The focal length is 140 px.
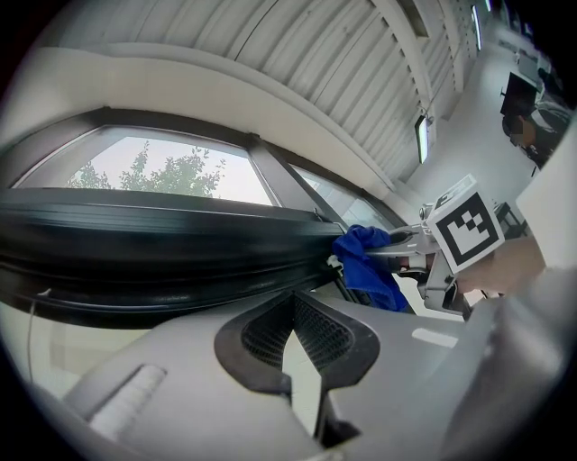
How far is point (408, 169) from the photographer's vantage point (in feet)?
7.65

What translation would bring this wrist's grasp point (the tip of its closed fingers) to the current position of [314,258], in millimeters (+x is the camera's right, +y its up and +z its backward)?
(24, 9, -75)

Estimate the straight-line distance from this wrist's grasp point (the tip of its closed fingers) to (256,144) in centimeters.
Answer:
75.5

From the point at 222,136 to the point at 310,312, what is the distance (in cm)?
93.0

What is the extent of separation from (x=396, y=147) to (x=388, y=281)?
2723 mm

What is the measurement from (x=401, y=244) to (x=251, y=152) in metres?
0.79

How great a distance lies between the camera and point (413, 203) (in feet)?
7.19

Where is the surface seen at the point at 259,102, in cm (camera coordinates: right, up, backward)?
(-19.2, 75.3, -63.5)

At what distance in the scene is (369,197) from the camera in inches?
72.15

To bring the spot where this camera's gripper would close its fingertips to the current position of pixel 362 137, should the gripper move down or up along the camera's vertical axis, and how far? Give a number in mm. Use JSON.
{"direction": "up", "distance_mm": 1196}

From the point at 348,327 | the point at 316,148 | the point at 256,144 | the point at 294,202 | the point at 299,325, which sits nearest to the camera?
the point at 348,327

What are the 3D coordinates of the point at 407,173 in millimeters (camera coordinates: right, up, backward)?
(2579, 1205, -2376)

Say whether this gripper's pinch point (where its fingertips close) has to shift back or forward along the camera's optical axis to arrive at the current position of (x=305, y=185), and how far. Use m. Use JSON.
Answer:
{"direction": "forward", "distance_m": 0.278}

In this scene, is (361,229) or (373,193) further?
(373,193)

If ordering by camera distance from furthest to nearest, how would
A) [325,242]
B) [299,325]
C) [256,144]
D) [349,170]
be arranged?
[349,170]
[256,144]
[325,242]
[299,325]

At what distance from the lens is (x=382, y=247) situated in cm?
17.2

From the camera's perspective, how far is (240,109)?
0.62 metres

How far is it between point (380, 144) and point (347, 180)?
91.3cm

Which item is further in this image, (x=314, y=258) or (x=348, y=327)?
(x=314, y=258)

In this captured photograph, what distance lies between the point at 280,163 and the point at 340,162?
3.513ft

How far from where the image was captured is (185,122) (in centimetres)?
51.8

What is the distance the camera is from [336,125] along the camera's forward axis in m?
1.01

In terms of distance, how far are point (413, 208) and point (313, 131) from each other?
2253mm

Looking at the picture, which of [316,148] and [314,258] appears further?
[316,148]

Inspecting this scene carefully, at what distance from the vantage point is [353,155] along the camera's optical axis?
127.9 centimetres

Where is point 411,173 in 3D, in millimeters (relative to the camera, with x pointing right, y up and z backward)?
(2665, 1198, -2317)

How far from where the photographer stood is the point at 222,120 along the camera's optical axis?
0.62 m
